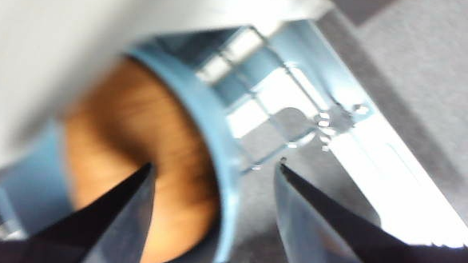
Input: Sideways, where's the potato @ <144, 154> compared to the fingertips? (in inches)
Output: 1.1 inches left
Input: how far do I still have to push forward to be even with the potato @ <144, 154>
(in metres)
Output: 0.009 metres
